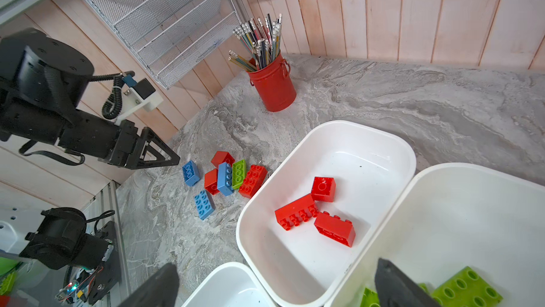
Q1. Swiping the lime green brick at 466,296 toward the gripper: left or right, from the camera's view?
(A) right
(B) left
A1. (B)

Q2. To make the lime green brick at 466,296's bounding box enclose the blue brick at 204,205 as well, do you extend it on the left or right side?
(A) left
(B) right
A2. (A)

